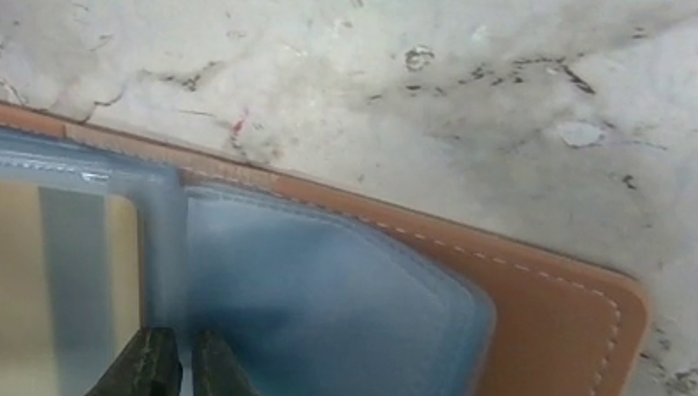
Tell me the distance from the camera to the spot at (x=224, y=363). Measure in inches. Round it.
5

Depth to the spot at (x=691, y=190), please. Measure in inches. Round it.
4

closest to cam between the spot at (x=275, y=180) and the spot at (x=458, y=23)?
spot at (x=458, y=23)

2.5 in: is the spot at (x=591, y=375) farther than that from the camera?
yes

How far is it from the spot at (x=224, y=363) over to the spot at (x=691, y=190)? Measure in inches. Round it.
3

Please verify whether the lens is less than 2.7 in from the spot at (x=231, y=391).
no

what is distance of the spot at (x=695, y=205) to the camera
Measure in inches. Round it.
4

